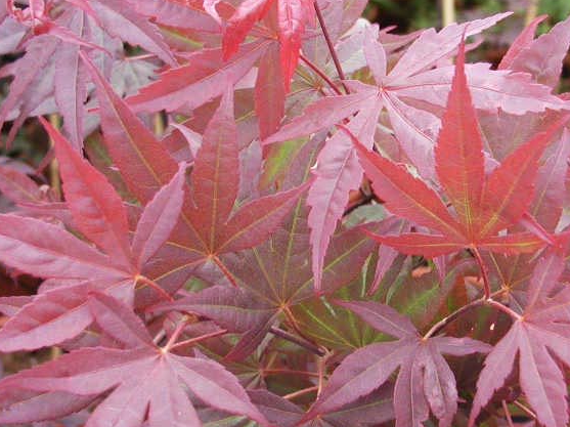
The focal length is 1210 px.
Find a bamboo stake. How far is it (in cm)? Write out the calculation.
Location: (54, 161)
Endpoints: (54, 113), (58, 197)
Span in pixels = sqrt((58 - 54)^2 + (197 - 113)^2) = 84 px
Physical span ≈ 8.3 cm
Distance = focal length * physical span / span in pixels = 1210 * 8.3 / 84 = 119.6 cm
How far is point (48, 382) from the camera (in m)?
0.613
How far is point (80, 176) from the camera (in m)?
0.636
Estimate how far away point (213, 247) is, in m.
0.668
